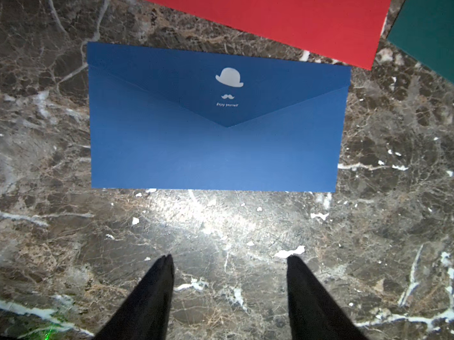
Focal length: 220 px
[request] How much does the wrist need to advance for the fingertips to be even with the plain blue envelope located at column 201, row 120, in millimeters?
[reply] approx. 111 millimeters
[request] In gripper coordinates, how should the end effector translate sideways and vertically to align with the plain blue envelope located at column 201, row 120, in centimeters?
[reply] left by 2.0 centimeters / up by 2.1 centimeters
